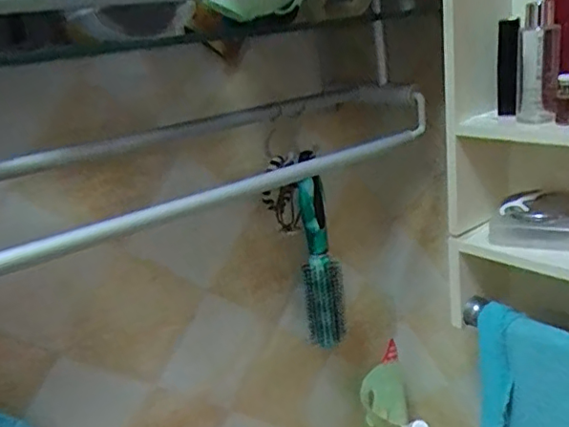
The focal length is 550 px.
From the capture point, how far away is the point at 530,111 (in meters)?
0.47

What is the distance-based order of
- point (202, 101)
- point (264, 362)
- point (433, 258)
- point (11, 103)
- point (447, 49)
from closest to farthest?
point (11, 103), point (447, 49), point (202, 101), point (264, 362), point (433, 258)

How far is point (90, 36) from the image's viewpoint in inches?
14.57

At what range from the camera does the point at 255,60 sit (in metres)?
0.55

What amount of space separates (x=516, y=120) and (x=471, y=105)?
0.150 ft

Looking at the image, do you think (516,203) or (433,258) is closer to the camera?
(516,203)

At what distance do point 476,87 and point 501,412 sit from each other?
0.31m

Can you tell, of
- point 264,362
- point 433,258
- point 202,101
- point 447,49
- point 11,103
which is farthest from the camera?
point 433,258

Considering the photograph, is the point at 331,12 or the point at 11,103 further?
the point at 331,12

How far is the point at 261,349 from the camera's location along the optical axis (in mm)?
595

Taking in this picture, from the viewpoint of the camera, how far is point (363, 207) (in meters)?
0.67

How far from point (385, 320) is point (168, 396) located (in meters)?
0.31

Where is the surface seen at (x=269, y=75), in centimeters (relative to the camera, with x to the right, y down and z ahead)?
(-1.5, -14.2, 57.8)

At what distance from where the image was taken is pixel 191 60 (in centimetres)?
44.2

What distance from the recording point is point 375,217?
0.69 metres

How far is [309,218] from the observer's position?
569 mm

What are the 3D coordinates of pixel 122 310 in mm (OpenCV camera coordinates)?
(-146, 88, 507)

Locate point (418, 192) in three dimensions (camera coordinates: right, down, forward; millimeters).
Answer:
(166, -26, 677)

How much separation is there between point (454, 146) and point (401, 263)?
264 mm

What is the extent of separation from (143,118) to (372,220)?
1.031ft

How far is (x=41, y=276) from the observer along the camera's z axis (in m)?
0.43

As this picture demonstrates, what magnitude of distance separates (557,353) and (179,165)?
14.75 inches

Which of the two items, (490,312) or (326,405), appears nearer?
(490,312)
